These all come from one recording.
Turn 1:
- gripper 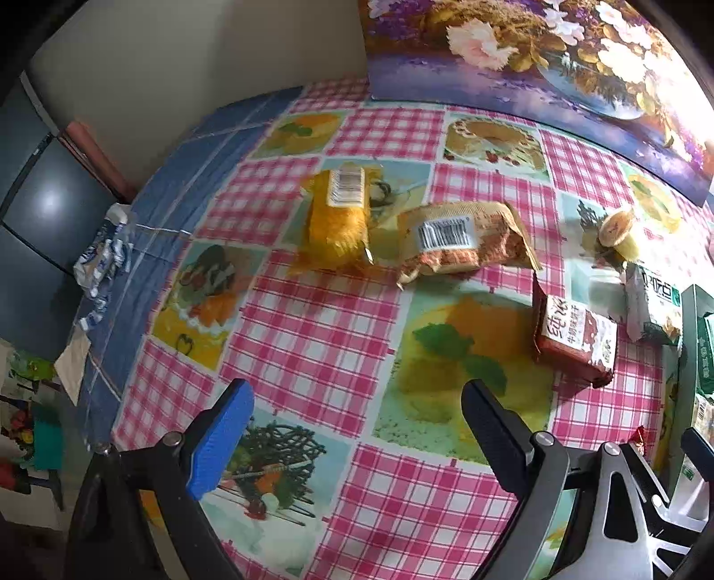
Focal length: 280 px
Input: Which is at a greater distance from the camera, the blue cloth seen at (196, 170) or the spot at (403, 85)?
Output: the blue cloth seen at (196, 170)
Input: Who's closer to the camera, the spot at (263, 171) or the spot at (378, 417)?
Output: the spot at (378, 417)
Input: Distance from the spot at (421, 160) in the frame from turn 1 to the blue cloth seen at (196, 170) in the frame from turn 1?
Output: around 34.3 cm
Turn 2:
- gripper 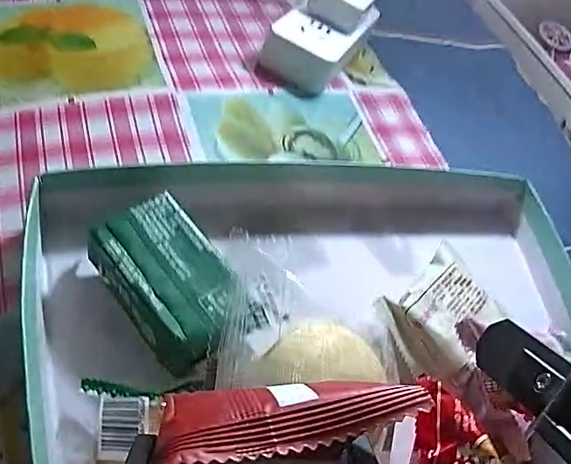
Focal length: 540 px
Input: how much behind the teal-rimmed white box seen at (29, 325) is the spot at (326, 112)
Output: around 15.7 cm
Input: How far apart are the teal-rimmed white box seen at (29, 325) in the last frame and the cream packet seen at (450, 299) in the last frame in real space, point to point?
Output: around 19.2 cm
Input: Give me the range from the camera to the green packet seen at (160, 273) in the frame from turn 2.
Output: around 20.8 cm
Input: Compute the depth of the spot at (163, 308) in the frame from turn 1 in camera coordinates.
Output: around 23.8 cm
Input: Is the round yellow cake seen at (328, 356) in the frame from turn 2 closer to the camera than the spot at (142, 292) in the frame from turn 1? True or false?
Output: true
